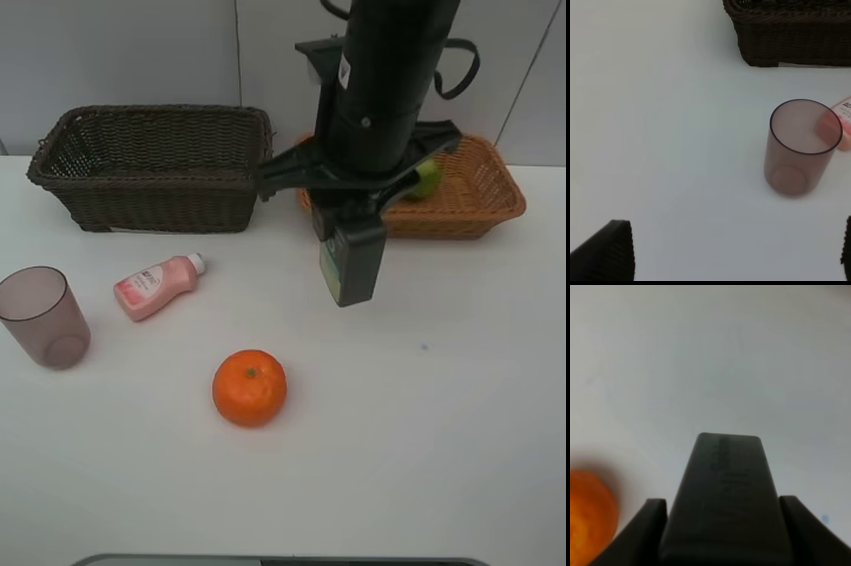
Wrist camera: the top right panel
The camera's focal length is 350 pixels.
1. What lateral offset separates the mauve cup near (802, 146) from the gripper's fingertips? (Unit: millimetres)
78 mm right.
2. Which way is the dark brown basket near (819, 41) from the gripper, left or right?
Right.
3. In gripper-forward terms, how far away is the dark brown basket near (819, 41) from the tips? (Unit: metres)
Around 0.391 m.
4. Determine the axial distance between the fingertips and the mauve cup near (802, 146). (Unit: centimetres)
Around 24.8 cm.
